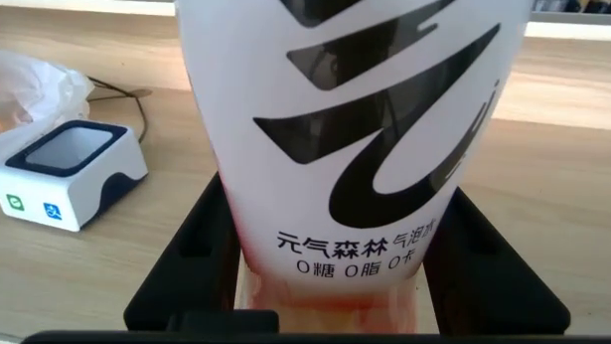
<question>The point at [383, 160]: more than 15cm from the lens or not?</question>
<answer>no</answer>
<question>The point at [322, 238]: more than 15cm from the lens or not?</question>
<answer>no</answer>
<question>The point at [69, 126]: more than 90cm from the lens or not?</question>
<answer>no</answer>
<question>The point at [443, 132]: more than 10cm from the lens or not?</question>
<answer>no</answer>
